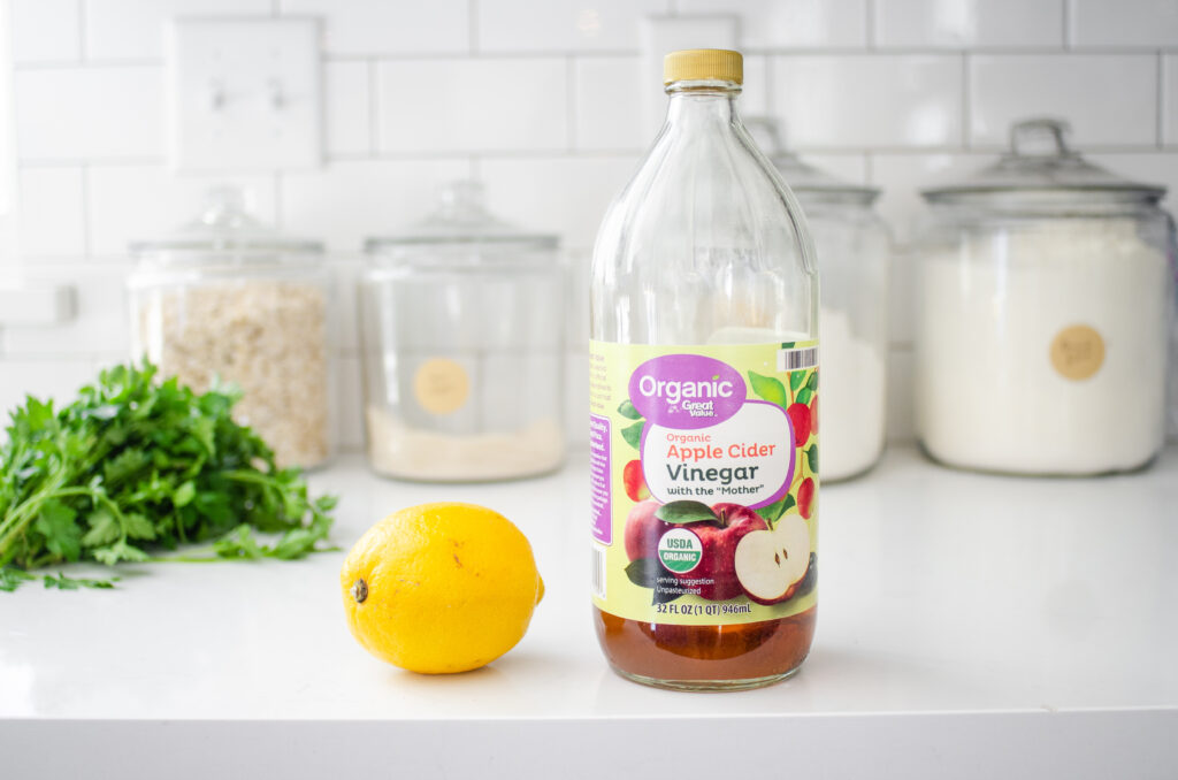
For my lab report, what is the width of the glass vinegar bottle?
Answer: About 0.095 metres.
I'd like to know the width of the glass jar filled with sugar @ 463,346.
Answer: About 0.132 metres.
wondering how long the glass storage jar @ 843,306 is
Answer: About 0.228 metres.
